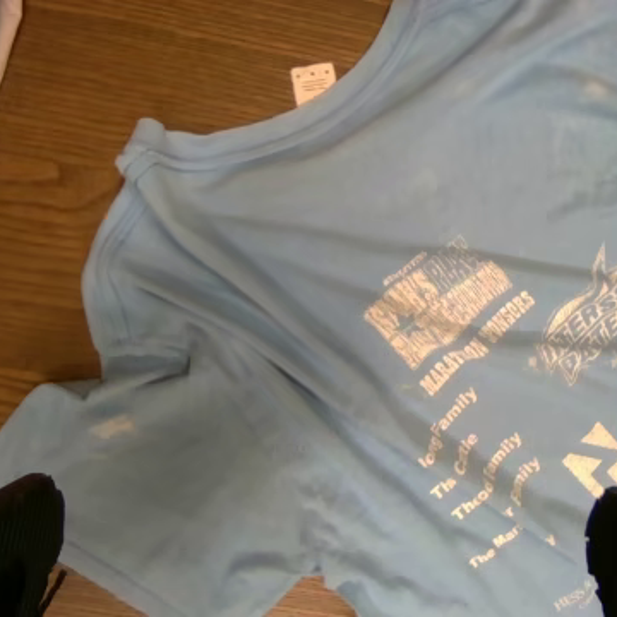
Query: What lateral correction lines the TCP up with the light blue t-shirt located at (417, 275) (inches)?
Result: 2.1 inches to the right
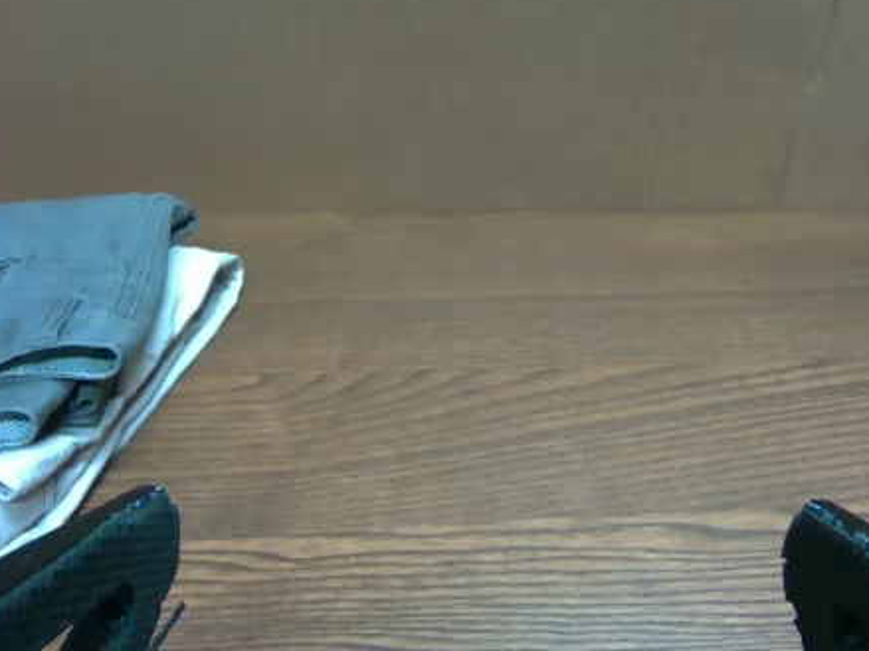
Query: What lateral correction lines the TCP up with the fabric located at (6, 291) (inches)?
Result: 9.5 inches to the left
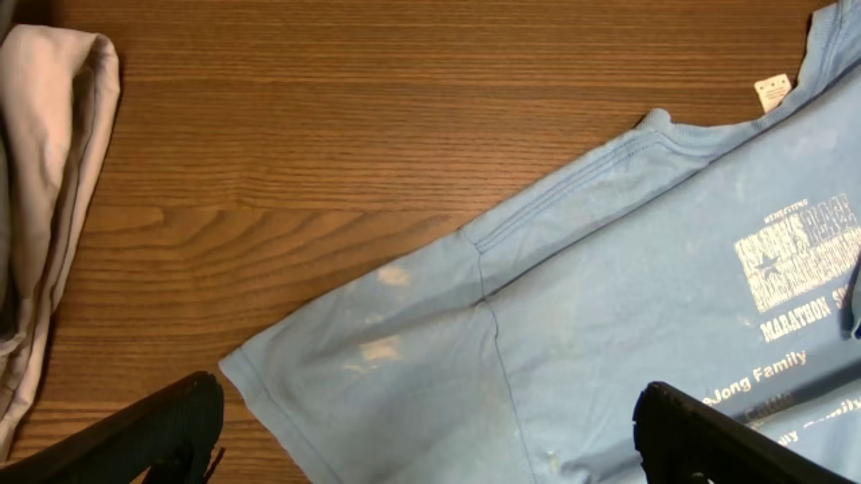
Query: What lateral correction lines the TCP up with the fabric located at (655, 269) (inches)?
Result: 6.0 inches to the right
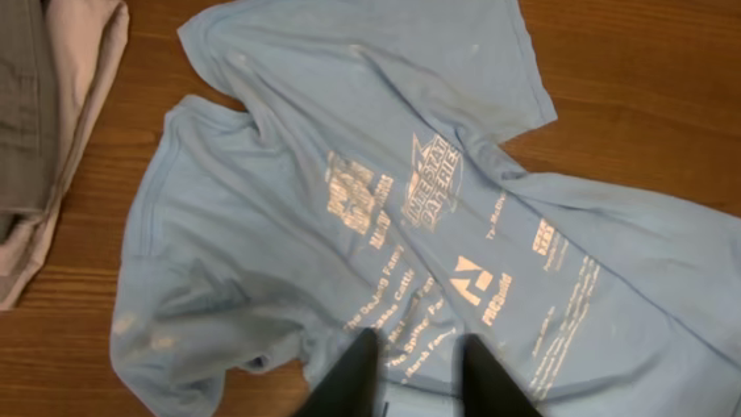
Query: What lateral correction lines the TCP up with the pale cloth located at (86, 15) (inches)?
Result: 10.6 inches to the left
